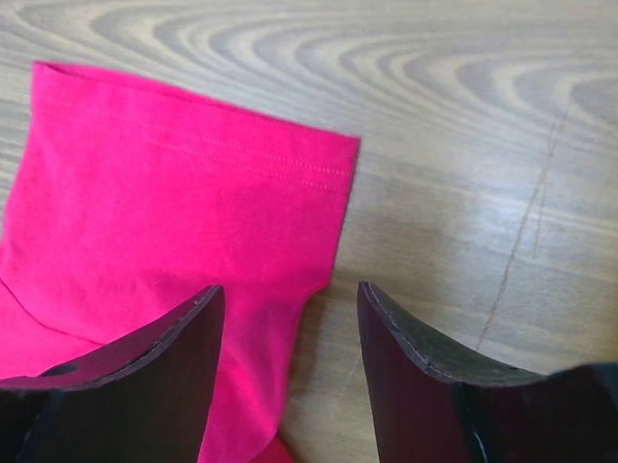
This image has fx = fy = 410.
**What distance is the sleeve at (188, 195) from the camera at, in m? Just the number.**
0.195

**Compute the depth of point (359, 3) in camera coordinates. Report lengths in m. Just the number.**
0.167

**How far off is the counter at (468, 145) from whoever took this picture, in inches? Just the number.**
6.4

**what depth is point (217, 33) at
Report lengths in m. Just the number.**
0.183

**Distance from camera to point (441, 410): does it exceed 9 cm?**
nope

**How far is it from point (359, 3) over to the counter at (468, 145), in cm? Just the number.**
7.2

